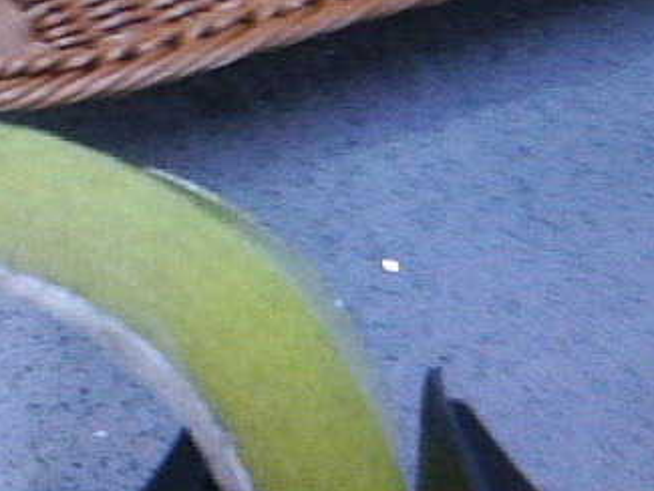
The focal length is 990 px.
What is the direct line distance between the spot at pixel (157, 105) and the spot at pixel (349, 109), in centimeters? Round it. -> 7 centimeters
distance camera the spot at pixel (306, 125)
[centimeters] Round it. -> 36 centimeters
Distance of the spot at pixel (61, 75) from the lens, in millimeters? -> 272 millimeters
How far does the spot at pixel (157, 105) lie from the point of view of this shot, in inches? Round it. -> 14 inches
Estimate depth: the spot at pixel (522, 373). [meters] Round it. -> 0.34 meters
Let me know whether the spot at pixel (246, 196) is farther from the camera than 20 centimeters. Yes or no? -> Yes
